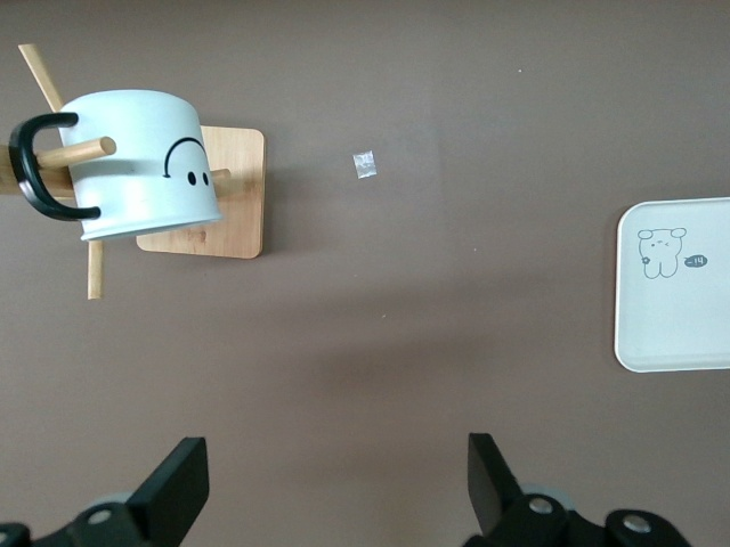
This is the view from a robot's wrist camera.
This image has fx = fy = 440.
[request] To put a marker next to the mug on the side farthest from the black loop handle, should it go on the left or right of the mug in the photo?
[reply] right
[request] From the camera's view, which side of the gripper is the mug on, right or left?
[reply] left
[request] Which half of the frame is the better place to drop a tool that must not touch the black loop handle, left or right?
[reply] right
